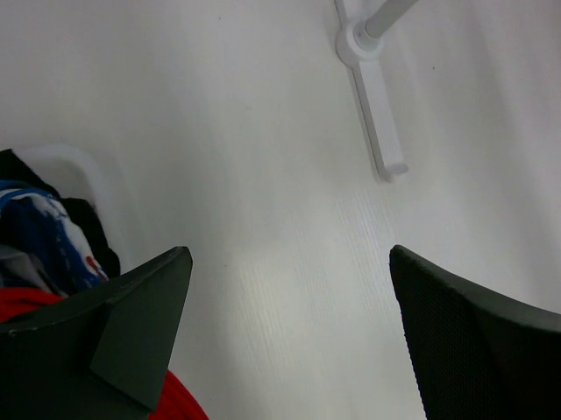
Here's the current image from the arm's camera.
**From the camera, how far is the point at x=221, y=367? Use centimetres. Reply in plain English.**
41.6 cm from the camera.

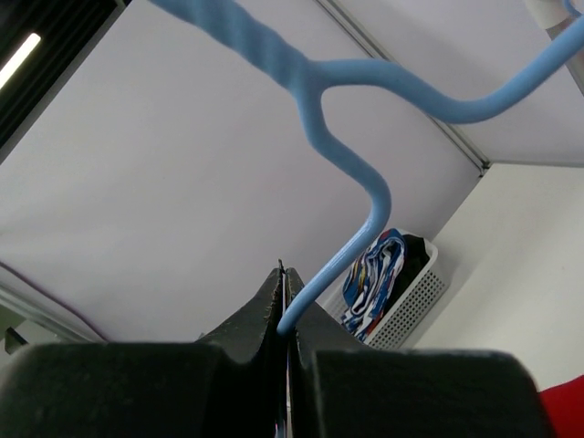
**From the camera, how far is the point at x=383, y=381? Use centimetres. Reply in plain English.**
3.2 cm from the camera.

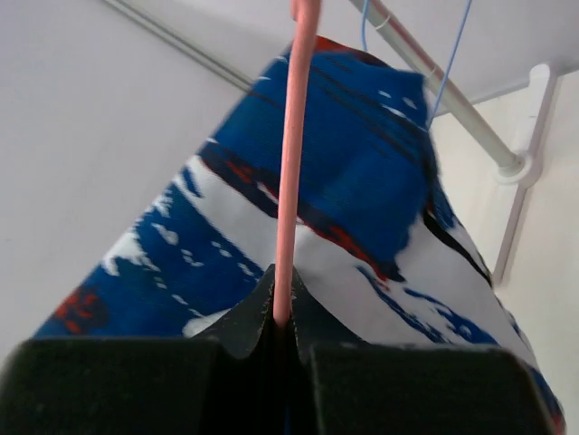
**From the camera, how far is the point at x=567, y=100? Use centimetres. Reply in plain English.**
52.0 cm from the camera.

